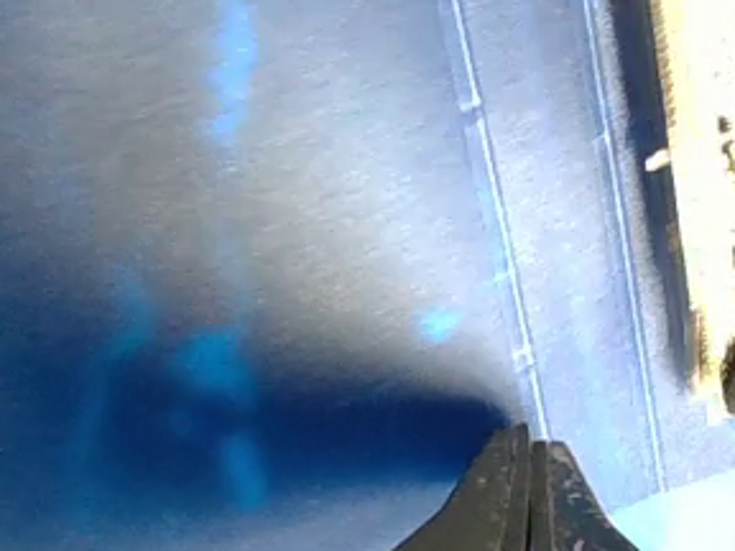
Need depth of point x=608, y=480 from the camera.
15.8 cm.
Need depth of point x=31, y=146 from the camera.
11.8 cm.
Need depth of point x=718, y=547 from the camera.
17.1 cm.
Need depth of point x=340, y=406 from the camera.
13.9 cm.
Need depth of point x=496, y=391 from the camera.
14.6 cm.
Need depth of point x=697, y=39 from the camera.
13.6 cm.
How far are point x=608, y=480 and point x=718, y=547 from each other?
3.1 cm.
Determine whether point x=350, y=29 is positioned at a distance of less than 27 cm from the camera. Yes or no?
Yes.
